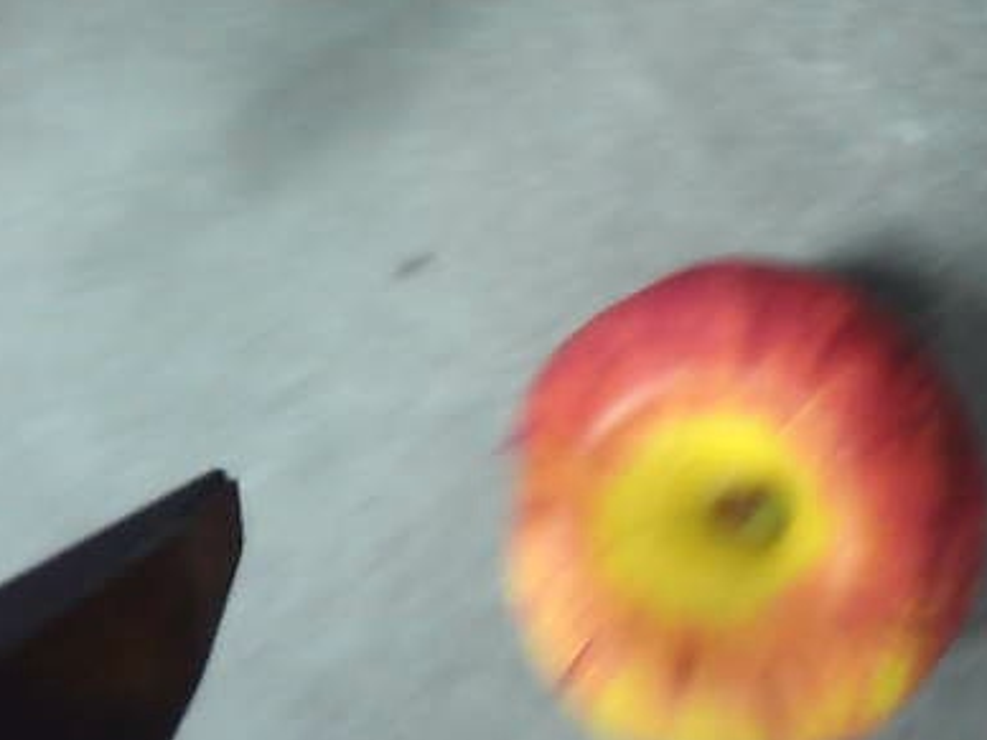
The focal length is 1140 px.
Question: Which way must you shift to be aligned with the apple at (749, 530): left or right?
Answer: right

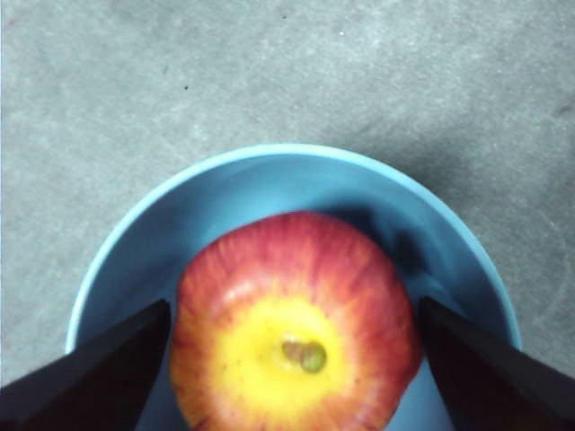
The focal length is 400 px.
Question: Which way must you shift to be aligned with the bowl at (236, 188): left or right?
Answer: left

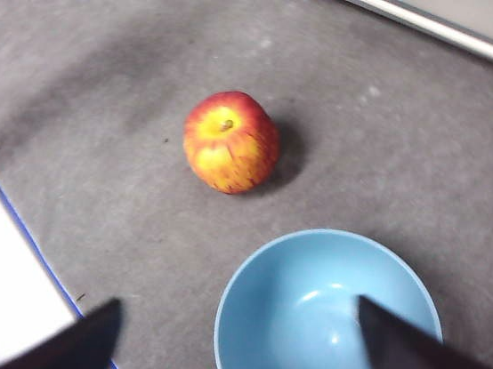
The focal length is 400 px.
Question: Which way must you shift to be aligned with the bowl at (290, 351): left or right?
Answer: right

